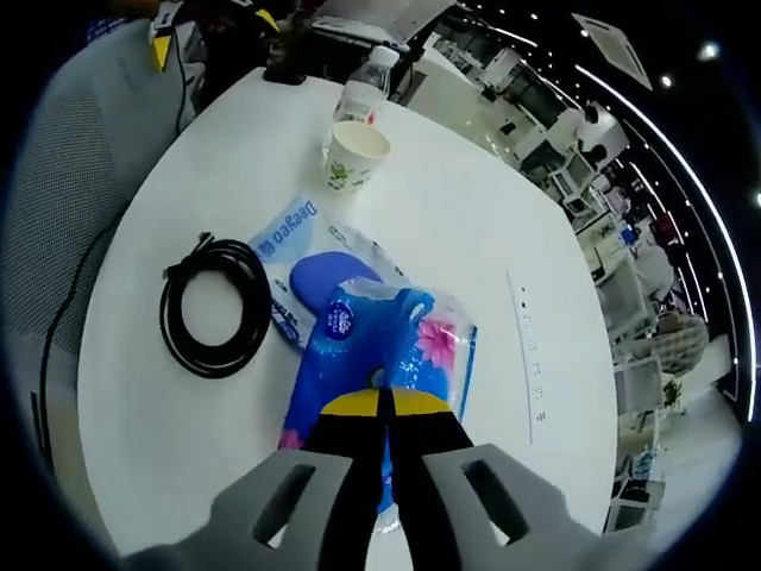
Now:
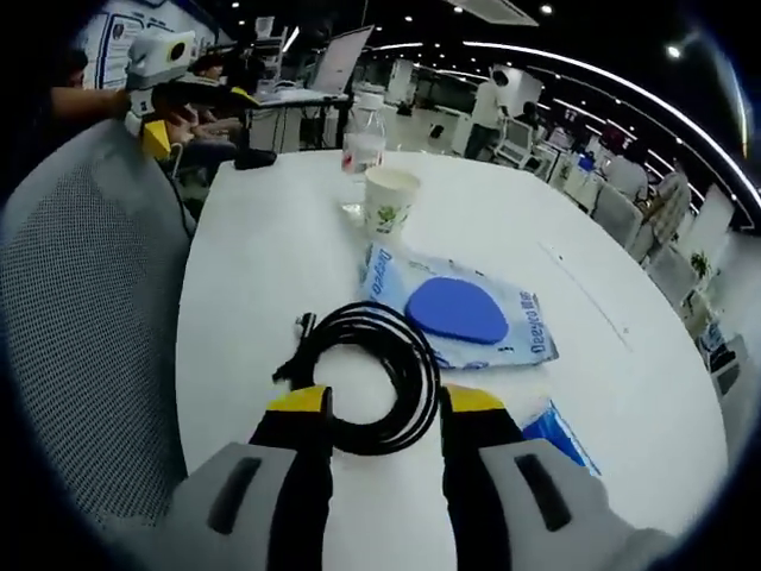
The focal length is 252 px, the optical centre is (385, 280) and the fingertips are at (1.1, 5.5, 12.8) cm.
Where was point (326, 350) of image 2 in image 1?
[205, 271]
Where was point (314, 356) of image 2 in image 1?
[193, 271]
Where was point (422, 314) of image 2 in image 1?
[305, 280]
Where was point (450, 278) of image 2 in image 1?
[360, 261]
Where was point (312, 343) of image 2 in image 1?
[195, 259]
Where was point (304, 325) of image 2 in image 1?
[201, 241]
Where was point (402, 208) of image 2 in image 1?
[355, 171]
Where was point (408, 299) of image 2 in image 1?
[300, 259]
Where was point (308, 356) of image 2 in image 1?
[188, 269]
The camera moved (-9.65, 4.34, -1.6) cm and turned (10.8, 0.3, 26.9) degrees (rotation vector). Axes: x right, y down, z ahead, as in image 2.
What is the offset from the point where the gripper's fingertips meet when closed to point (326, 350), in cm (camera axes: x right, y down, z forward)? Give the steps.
Same point in image 1: (205, 271)
Lens distortion: too large to triangulate
Estimated depth: about 20.3 cm
Right of the camera: about -5.0 cm
Down from the camera: about 5.8 cm
From the fingertips = (right, down, depth) - fingertips = (-5.0, 5.8, 20.3) - (1.1, 5.5, 12.8) = (-6.1, 0.3, 7.5) cm
Is that point where the fingertips would close? no
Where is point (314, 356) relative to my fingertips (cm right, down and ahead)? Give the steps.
Same point in image 1: (193, 271)
Lens distortion: too large to triangulate
Estimated depth: about 18.5 cm
Right of the camera: about -5.5 cm
Down from the camera: about 5.9 cm
From the fingertips = (right, down, depth) - fingertips = (-5.5, 5.9, 18.5) - (1.1, 5.5, 12.8) = (-6.6, 0.4, 5.7) cm
Is that point where the fingertips would close? no
